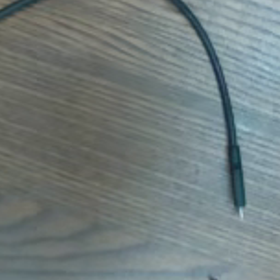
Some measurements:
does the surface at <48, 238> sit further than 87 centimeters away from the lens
No
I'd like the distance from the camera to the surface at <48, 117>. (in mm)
348
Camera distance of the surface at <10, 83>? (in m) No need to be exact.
0.35
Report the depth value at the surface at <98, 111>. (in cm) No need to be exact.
35
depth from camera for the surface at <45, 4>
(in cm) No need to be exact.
34
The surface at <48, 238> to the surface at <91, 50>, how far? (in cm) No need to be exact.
11
